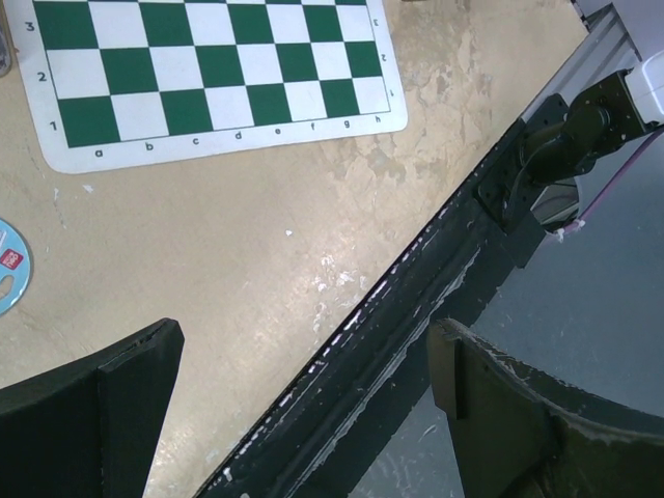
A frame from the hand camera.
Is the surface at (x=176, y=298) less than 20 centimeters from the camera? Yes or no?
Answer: no
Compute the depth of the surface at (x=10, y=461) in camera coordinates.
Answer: 6.8 centimeters
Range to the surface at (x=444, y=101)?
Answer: 49.8 centimeters
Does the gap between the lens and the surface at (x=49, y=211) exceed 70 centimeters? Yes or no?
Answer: no
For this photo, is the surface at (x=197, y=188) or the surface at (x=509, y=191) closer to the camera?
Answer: the surface at (x=197, y=188)
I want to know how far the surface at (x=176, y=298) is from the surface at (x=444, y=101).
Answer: 35.2 centimeters
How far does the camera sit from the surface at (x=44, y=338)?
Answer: 32.0 centimeters
